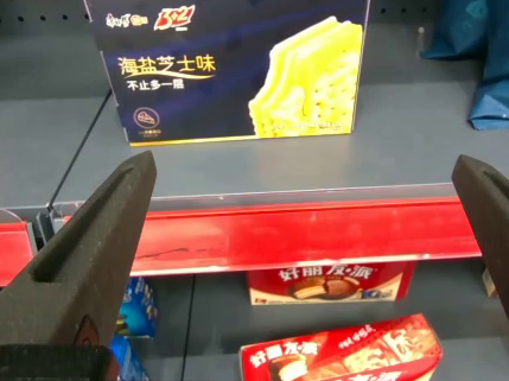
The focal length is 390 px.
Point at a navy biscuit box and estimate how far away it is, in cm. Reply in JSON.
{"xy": [228, 61], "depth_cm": 25.5}
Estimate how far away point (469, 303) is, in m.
0.626
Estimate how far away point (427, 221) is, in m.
0.244
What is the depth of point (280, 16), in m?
0.245
